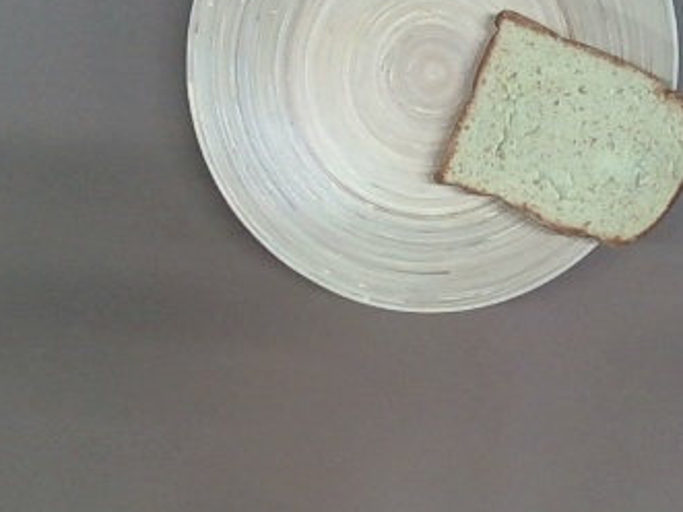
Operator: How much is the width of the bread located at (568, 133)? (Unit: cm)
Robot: 14.0 centimetres
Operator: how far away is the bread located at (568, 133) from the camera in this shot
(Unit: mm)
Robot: 493 millimetres
